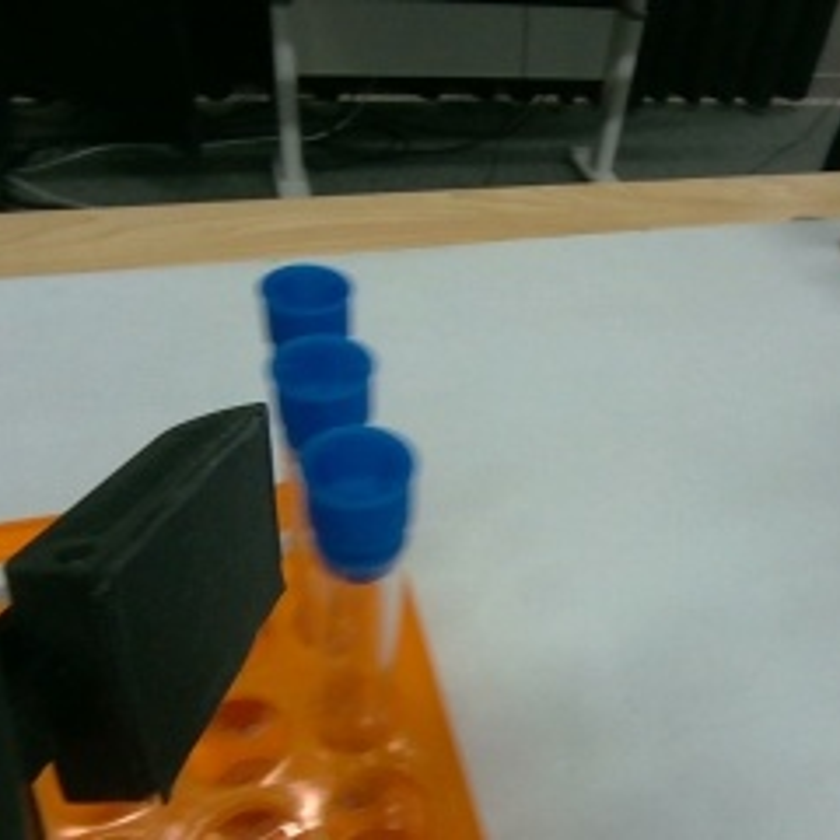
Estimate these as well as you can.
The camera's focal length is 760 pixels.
<question>Roughly how long would you say the blue cap at pixel (358, 456) is? Round it.</question>
<answer>Around 0.02 m, longest side.</answer>
<question>Tell me the distance from the viewpoint to the blue cap at pixel (358, 456). Round it.</question>
<answer>Around 0.11 m.</answer>
